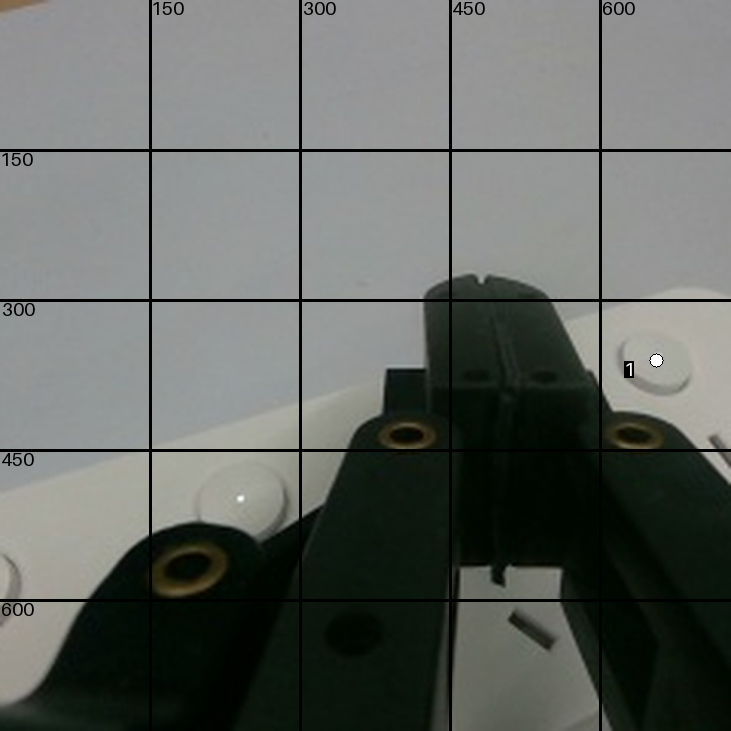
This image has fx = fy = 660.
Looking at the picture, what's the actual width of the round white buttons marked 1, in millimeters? About 15 millimeters
